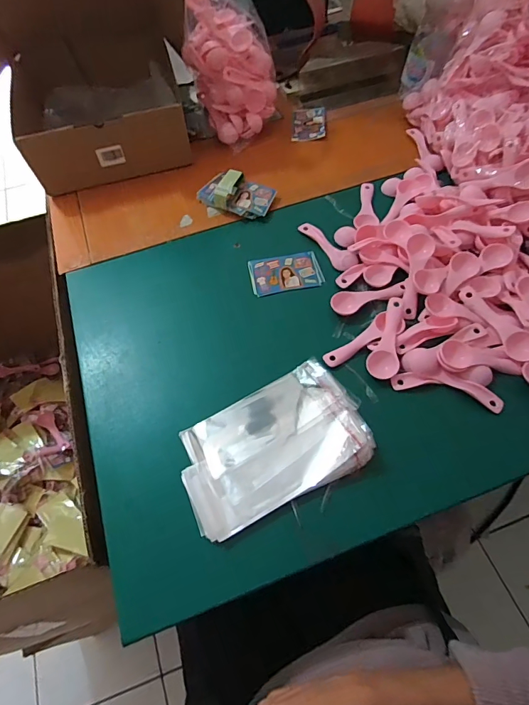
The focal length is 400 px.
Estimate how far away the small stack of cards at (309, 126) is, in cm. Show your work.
Edge pixels: (292, 125), (326, 125)
Actual size parallel to the image plane ≈ 6.5 cm
Size in pixels = 326 - 292 = 34 px
Depth = focal length * actual size / size in pixels = 400 * 6.5 / 34 = 76.5 cm
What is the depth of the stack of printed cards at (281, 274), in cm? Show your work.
Edge pixels: (250, 280), (319, 267)
Actual size parallel to the image plane ≈ 10.1 cm
Size in pixels = sqrt((319 - 250)^2 + (280 - 267)^2) = 70 px
Depth = focal length * actual size / size in pixels = 400 * 10.1 / 70 = 57.7 cm
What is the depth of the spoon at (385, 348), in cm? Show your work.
Edge pixels: (401, 299), (371, 376)
Actual size parallel to the image plane ≈ 10.1 cm
Size in pixels = sqrt((401 - 371)^2 + (376 - 299)^2) = 83 px
Depth = focal length * actual size / size in pixels = 400 * 10.1 / 83 = 48.7 cm
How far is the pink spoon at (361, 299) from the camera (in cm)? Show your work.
Edge pixels: (330, 305), (402, 294)
Actual size parallel to the image plane ≈ 9.7 cm
Size in pixels = sqrt((402 - 330)^2 + (305 - 294)^2) = 73 px
Depth = focal length * actual size / size in pixels = 400 * 9.7 / 73 = 53.2 cm
